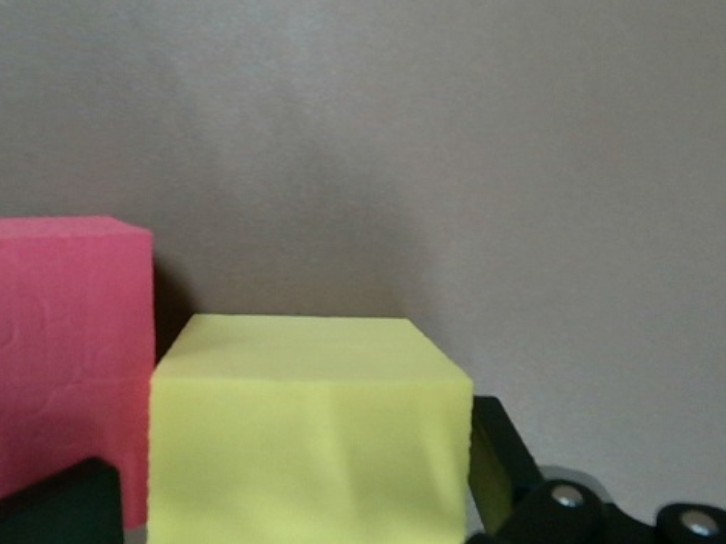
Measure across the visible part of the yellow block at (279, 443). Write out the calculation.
Physical size ~ 6.2 cm
Edges: (150, 443), (469, 443)
Apparent size = 469 - 150 = 319 px
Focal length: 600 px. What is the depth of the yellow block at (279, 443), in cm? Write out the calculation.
Distance = focal length * physical size / apparent size = 600 * 6.2 / 319 = 11.7 cm
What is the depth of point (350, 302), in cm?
17.6
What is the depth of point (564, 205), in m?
0.181
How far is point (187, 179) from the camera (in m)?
0.171
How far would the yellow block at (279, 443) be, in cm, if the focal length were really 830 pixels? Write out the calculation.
Distance = focal length * physical size / apparent size = 830 * 6.2 / 319 = 16.1 cm
